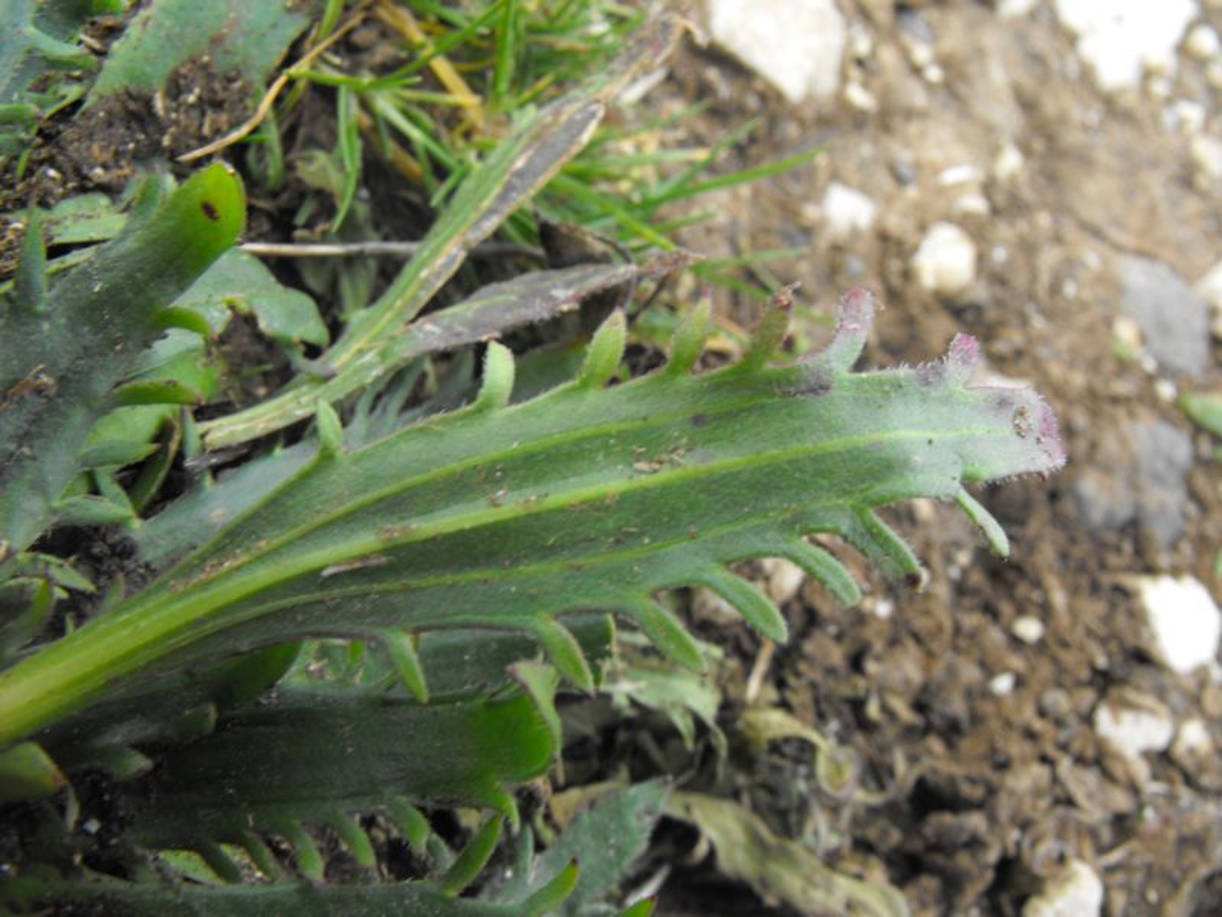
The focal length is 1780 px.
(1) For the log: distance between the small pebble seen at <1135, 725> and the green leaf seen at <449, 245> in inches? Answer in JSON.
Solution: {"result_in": 3.9}
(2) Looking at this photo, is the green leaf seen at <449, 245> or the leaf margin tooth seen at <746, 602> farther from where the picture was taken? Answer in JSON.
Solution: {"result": "green leaf"}
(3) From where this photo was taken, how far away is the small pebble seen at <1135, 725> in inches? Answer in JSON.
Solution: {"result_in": 8.0}
